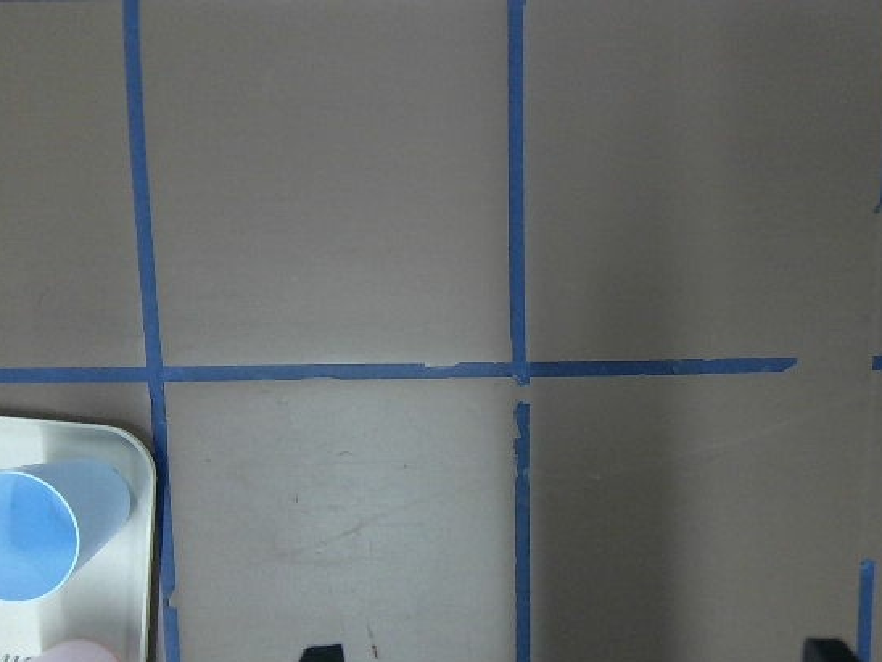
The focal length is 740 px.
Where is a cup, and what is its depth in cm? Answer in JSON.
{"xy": [47, 535], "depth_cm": 47.6}
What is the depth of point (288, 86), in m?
0.47
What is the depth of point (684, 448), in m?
0.51
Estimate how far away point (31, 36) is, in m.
0.46
